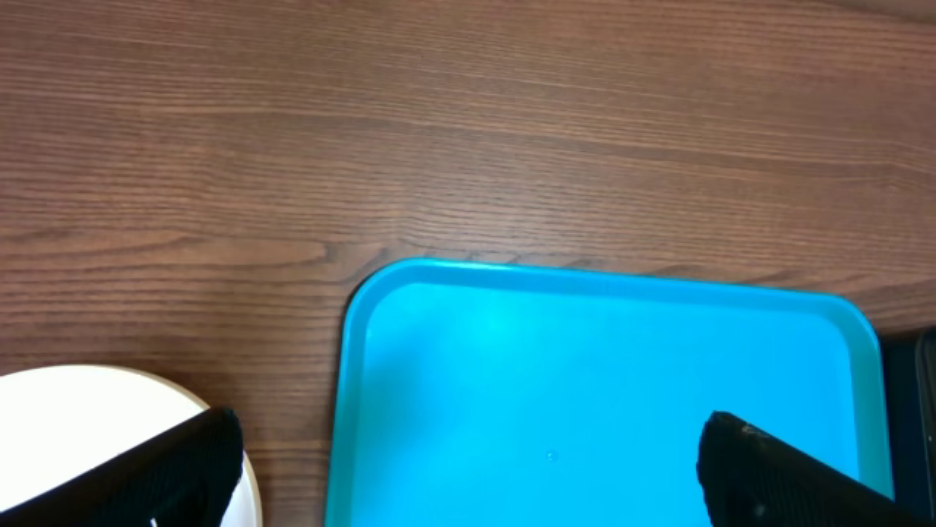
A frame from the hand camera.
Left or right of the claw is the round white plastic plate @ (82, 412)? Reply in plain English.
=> With the gripper as reference, the round white plastic plate @ (82, 412) sits to the left.
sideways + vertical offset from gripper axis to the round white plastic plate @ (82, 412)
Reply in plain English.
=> The alignment correction needed for the round white plastic plate @ (82, 412) in the gripper frame is 21.0 centimeters to the left and 11.1 centimeters down.
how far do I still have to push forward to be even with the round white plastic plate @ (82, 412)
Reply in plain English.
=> The forward offset of the round white plastic plate @ (82, 412) from the gripper's fingertips along the approach axis is 12.2 centimeters.
